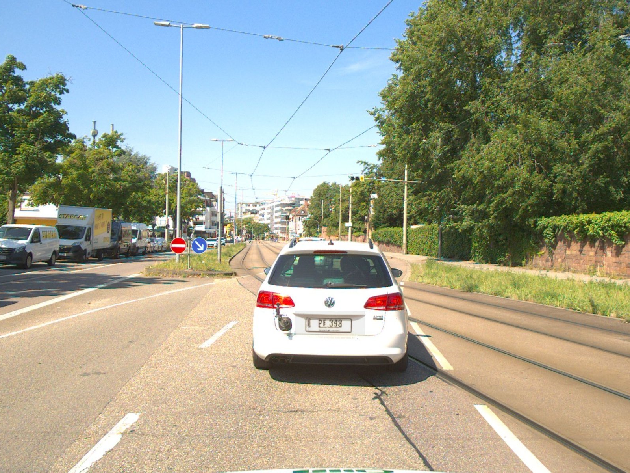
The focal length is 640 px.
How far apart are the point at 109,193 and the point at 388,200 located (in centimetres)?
3097

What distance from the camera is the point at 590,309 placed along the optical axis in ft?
44.1

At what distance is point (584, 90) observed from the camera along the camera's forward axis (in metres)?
29.9

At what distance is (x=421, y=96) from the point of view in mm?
38484

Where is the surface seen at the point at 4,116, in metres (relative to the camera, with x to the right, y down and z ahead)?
(-15.97, -5.86, 32.52)

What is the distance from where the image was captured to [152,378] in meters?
6.63

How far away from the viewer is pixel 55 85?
114ft

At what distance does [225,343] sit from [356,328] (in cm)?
331

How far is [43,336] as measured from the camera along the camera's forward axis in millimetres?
9145

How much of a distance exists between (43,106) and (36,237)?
30.1 feet

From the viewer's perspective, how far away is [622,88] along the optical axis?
102 feet

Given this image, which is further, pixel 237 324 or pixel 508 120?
pixel 508 120

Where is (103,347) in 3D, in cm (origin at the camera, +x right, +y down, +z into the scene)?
(-283, 141, 849)

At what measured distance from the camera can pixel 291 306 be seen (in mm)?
6285

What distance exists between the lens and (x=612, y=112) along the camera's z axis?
31.0 m

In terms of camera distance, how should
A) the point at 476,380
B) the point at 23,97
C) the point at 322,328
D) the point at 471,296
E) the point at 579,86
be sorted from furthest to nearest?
the point at 23,97 > the point at 579,86 > the point at 471,296 > the point at 476,380 > the point at 322,328

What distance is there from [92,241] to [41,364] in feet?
105

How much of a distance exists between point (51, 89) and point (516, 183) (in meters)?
24.8

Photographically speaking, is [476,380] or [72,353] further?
[72,353]

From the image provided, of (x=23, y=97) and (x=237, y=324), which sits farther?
(x=23, y=97)

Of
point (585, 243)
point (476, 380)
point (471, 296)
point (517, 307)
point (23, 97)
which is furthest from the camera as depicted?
point (23, 97)

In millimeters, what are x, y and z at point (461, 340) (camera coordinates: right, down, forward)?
(2136, 1453, 9318)

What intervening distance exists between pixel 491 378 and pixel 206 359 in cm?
333
